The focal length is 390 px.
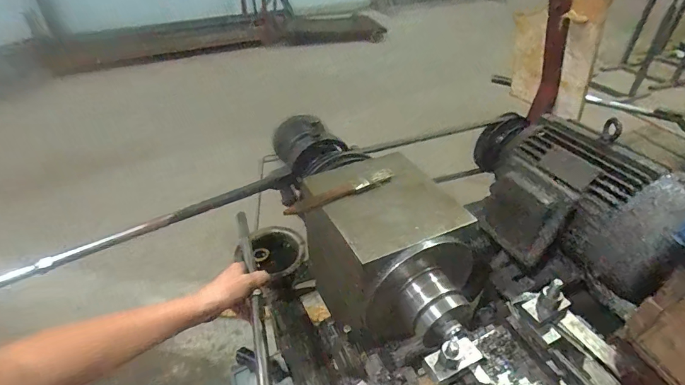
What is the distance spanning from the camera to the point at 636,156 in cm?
57.1

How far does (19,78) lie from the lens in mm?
367

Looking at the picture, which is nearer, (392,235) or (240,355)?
(392,235)

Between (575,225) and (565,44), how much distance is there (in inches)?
17.30

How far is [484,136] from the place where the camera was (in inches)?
31.45

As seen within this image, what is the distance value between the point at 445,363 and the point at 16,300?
589 millimetres

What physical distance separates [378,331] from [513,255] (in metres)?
0.28

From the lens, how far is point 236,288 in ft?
1.77

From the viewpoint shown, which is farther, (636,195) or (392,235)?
(636,195)

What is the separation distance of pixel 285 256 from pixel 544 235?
0.47m

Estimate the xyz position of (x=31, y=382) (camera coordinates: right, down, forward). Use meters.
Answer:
(-0.307, 0.188, 0.383)

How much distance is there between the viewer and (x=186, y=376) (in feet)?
4.55

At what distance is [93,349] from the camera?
426mm

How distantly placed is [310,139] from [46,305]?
18.42 inches

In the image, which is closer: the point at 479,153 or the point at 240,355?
the point at 240,355

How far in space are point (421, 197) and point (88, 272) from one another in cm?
50.5

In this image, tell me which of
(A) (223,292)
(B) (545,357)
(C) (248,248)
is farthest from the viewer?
(C) (248,248)

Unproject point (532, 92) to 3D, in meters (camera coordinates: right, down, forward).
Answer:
(0.476, -0.251, 0.975)

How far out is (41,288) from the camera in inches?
22.14

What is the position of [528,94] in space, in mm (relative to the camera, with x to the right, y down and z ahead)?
(474, -249, 987)

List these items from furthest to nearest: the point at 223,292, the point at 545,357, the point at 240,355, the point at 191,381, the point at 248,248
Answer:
the point at 191,381 > the point at 248,248 > the point at 240,355 > the point at 223,292 > the point at 545,357

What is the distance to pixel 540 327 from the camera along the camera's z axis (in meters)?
0.42

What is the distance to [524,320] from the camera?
0.43 metres
